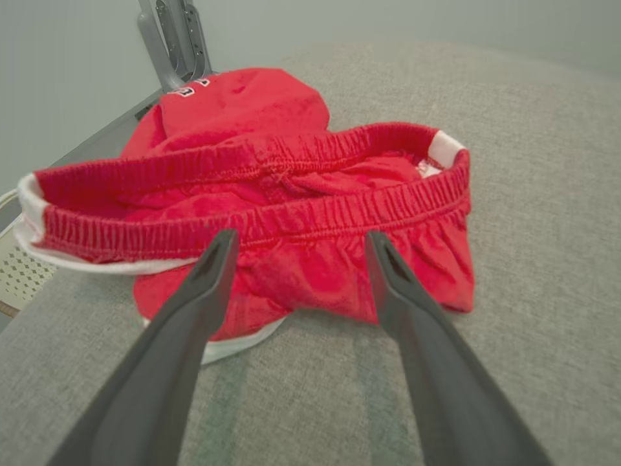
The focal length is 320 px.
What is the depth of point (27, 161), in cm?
58.4
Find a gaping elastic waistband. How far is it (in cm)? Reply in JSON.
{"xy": [265, 220], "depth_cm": 13.0}
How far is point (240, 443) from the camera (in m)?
0.112
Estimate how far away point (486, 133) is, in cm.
19.9
